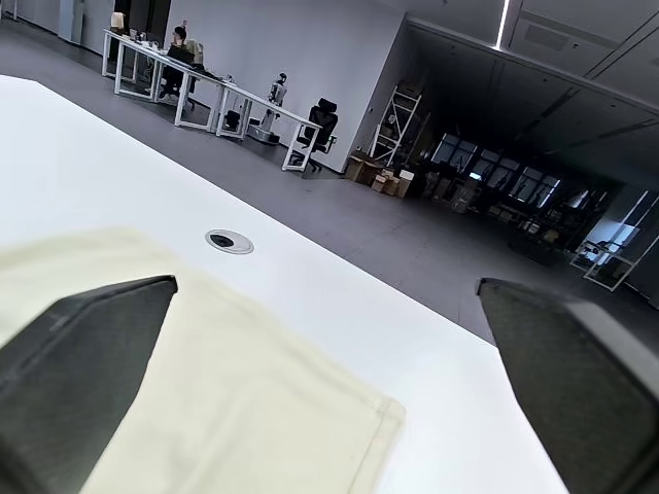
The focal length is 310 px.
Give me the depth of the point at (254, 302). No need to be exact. 12 in
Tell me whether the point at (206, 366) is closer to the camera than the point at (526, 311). nope
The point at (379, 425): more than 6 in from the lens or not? yep
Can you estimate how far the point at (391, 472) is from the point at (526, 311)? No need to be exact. 7 in
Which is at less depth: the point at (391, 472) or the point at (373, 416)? the point at (391, 472)
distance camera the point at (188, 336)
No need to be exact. 9 in
